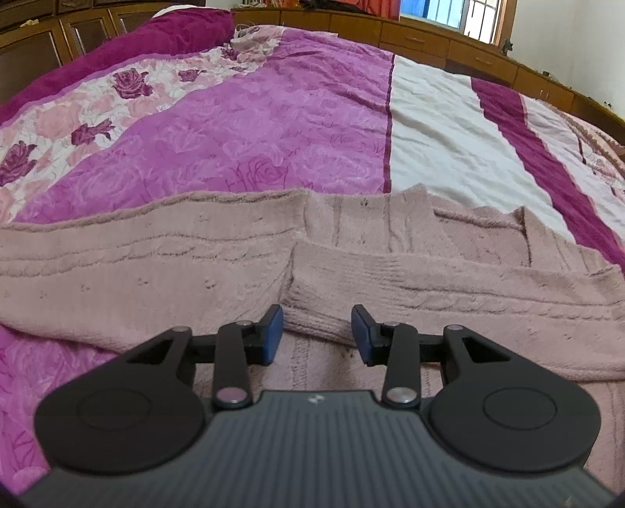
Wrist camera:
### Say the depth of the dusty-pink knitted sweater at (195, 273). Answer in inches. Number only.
7.5

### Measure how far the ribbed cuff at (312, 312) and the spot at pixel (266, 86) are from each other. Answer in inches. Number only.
23.5

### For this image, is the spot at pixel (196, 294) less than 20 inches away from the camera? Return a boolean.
true

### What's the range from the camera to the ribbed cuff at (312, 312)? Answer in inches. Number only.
7.2

